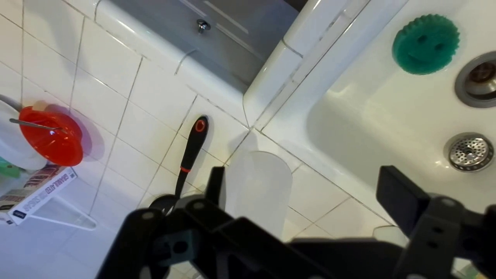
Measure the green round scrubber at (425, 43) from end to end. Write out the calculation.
True size ≈ 10.0 cm
Opposite edges: (410, 21), (442, 67)
Size in pixels = sqrt((442 - 410)^2 + (67 - 21)^2) = 56 px
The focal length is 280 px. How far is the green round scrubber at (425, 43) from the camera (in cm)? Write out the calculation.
Distance = focal length * true size / size in pixels = 280 * 10.0 / 56 = 50.0 cm
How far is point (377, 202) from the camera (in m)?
0.52
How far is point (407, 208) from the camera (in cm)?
13.0
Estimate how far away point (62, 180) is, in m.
0.71
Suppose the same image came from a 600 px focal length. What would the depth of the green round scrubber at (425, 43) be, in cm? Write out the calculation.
Distance = focal length * true size / size in pixels = 600 * 10.0 / 56 = 107.1 cm
